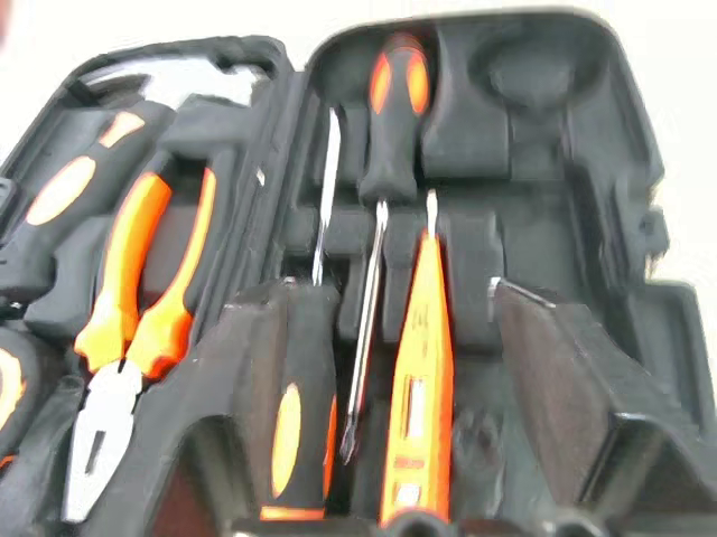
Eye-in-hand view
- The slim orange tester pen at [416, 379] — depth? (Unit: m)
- Approx. 0.130 metres
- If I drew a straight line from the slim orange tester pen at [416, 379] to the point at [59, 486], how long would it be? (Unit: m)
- Approx. 0.122 metres
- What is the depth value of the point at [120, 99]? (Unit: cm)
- Approx. 23.5 centimetres
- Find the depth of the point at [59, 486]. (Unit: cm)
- Approx. 14.2 centimetres
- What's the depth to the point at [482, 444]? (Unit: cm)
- Approx. 12.6 centimetres
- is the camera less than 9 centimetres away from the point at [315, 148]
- No
